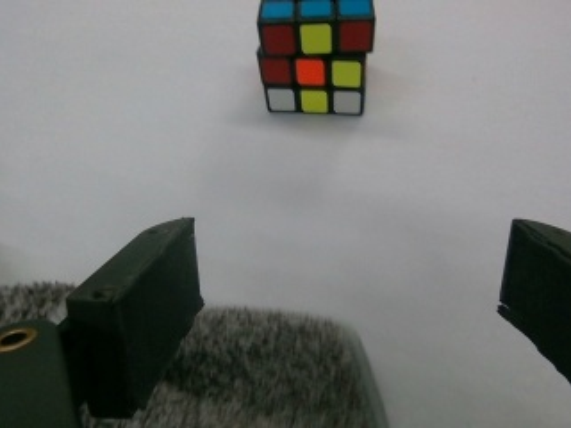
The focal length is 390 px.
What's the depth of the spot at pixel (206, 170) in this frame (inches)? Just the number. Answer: 8.2
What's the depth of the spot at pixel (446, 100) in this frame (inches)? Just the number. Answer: 8.7
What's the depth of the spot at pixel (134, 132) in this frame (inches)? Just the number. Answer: 9.2
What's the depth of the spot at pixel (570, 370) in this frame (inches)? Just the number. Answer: 2.8
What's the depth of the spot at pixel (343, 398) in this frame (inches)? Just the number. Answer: 5.3
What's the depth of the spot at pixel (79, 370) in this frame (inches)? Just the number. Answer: 2.7
